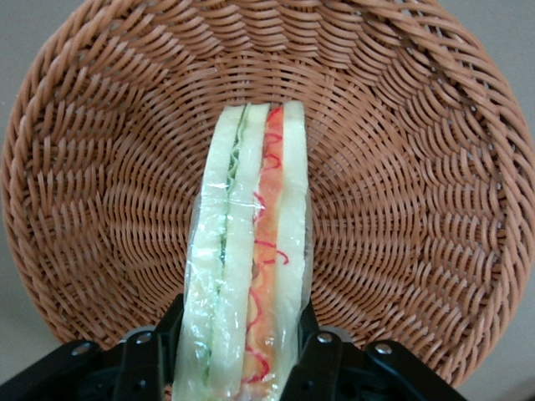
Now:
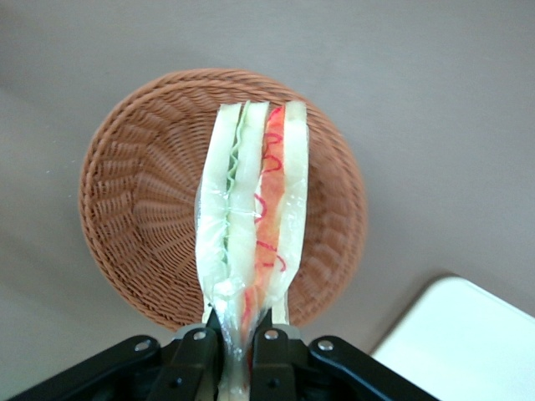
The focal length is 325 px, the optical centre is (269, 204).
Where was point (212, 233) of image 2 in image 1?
moved
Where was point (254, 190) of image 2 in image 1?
moved
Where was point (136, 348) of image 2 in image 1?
on the gripper
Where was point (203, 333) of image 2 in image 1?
on the gripper
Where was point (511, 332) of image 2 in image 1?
out of view
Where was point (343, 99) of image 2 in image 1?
hidden
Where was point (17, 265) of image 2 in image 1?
out of view
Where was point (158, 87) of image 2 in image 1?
out of view
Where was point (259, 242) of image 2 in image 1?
moved
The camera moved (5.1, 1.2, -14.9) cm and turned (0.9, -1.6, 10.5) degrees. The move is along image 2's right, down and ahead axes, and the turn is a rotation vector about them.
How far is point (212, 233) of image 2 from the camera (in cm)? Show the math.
Match in image 1: it moved, so can't triangulate
Depth ≈ 13.0 cm
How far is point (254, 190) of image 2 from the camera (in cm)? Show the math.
Match in image 1: it moved, so can't triangulate
Depth ≈ 13.3 cm
